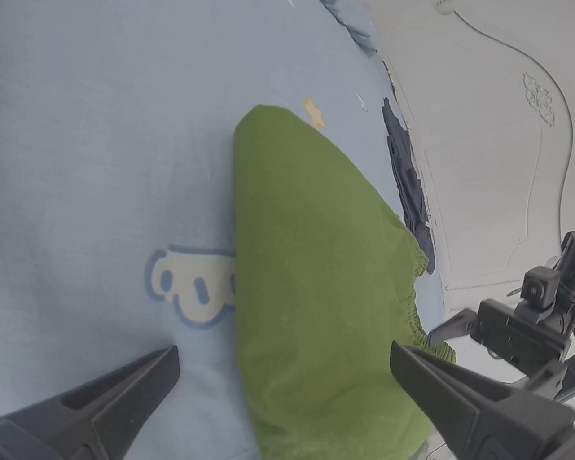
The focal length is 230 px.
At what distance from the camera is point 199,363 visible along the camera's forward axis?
0.291ft

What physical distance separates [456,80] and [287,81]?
963mm

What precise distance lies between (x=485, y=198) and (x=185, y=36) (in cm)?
92.8

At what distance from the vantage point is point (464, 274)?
0.693 meters

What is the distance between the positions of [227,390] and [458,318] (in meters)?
0.237

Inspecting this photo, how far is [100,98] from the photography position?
76mm

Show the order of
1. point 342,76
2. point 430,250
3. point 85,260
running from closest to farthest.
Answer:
1. point 85,260
2. point 342,76
3. point 430,250

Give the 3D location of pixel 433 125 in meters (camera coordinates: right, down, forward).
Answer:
(0.574, -0.414, 0.783)

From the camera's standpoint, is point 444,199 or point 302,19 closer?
point 302,19

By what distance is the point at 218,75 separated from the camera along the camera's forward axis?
0.133 m

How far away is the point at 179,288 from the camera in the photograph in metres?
0.091

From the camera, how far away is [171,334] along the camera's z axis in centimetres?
8.3

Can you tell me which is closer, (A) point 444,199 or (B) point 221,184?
(B) point 221,184

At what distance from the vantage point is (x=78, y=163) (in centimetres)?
6.8

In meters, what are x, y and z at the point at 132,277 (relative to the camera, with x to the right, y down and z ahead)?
(-0.059, 0.018, 0.077)

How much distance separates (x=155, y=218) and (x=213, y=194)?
0.033m

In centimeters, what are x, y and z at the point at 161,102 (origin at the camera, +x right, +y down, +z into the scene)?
(-6.3, -6.4, 9.9)

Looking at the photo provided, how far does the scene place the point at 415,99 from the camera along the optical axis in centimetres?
82.6

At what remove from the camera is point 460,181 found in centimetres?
71.7

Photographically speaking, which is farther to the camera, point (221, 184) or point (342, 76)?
point (342, 76)

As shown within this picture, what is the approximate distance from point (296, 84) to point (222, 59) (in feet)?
0.309

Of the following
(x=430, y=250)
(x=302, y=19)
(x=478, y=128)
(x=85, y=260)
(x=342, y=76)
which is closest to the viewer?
(x=85, y=260)
